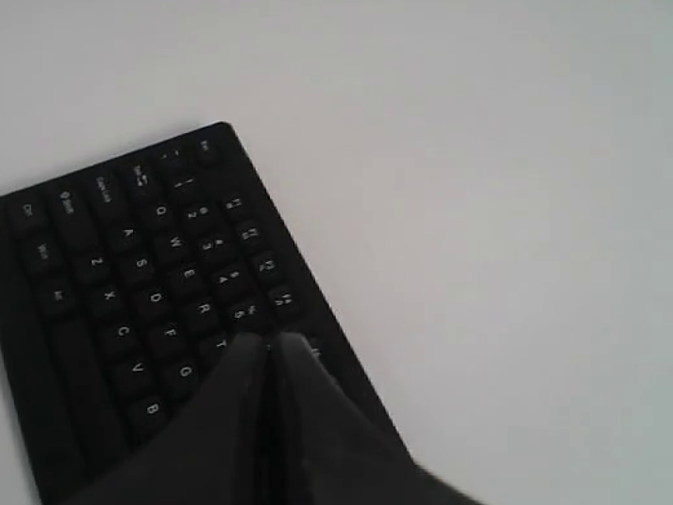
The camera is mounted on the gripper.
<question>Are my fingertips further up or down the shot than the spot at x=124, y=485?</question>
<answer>up</answer>
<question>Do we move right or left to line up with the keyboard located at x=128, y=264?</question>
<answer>left</answer>
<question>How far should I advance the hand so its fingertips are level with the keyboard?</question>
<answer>roughly 18.3 cm</answer>
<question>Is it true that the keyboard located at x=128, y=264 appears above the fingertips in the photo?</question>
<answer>yes</answer>
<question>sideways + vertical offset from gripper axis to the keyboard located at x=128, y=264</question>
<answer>left: 6.2 cm, down: 4.7 cm</answer>
